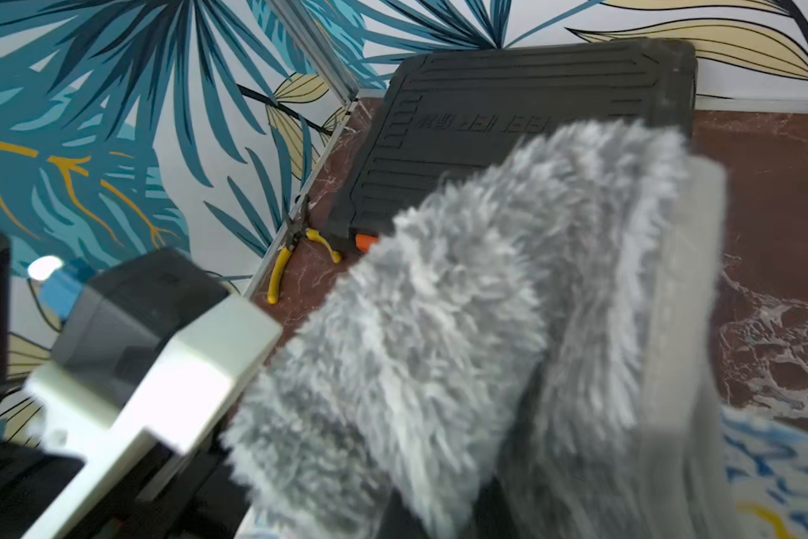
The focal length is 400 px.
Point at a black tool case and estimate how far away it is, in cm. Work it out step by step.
Location: (467, 103)
Endpoints: (354, 162), (693, 48)
Apparent span = sqrt((693 - 354)^2 + (162 - 48)^2) = 358 px
Real span: about 38.7 cm
Depth = focal length * real span / apparent span = 400 * 38.7 / 358 = 43.2 cm
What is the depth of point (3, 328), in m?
0.14
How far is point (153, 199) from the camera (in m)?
0.51
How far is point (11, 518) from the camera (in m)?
0.13
